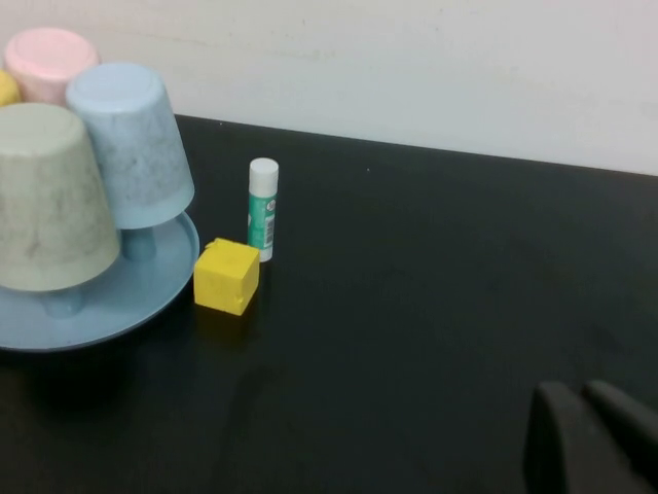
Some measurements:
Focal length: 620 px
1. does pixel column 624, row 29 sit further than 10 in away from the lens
Yes.
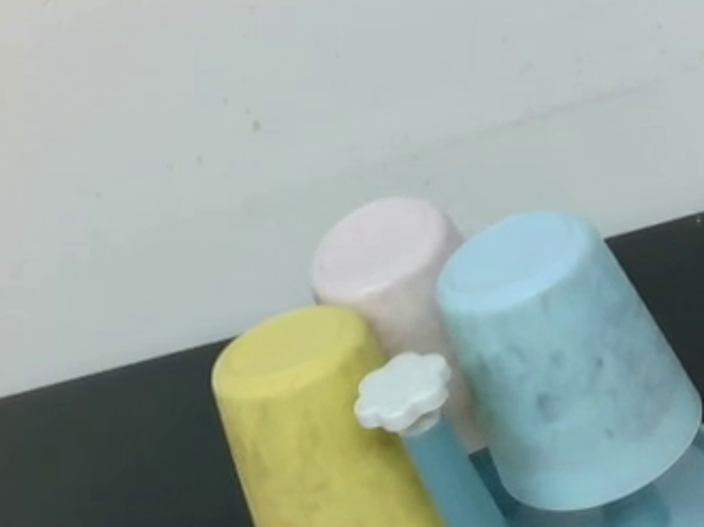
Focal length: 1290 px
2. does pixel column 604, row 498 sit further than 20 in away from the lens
No.
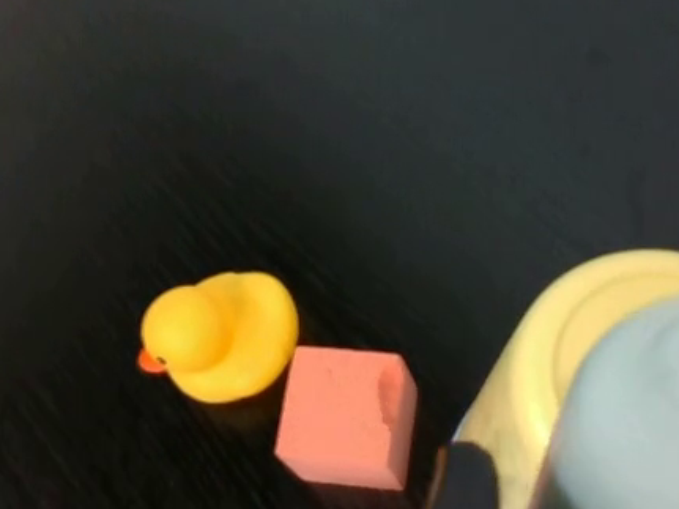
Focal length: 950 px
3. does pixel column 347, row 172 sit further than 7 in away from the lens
Yes.
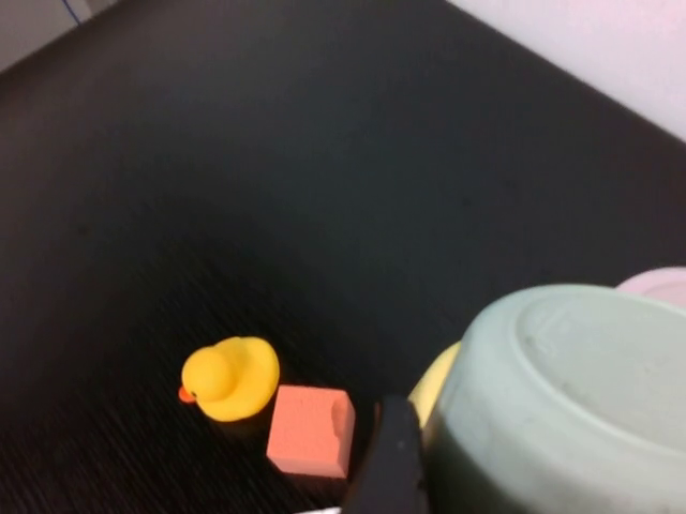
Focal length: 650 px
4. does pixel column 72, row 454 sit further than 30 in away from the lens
No.
